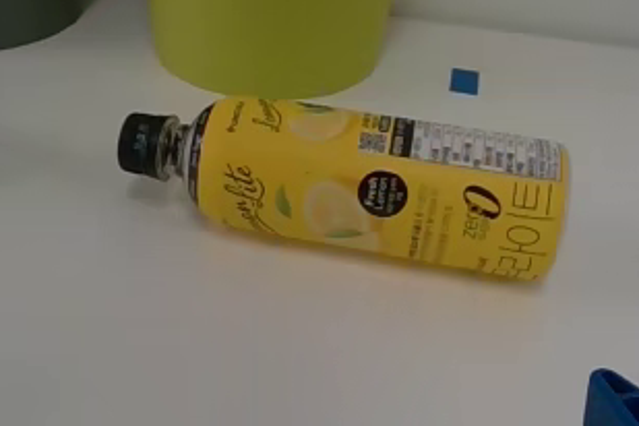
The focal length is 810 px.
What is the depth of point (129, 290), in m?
0.36
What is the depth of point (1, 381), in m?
0.31
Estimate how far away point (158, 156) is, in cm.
38.6
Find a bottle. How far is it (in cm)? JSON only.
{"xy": [393, 187], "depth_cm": 35.1}
